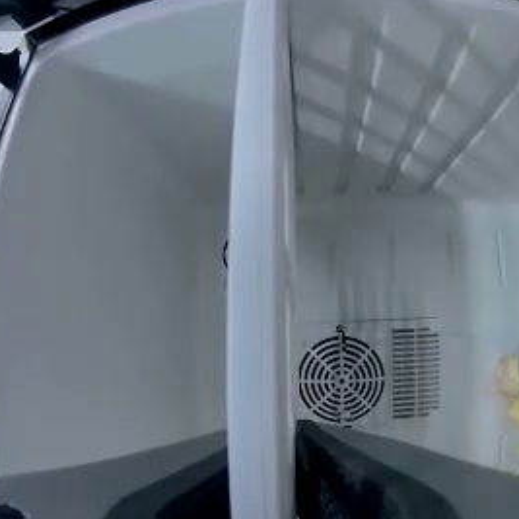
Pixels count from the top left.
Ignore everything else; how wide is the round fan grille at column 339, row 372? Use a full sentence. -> The estimated width of the round fan grille at column 339, row 372 is 83 millimetres.
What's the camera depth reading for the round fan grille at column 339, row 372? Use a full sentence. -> From where the picture was taken, the round fan grille at column 339, row 372 is about 268 millimetres away.
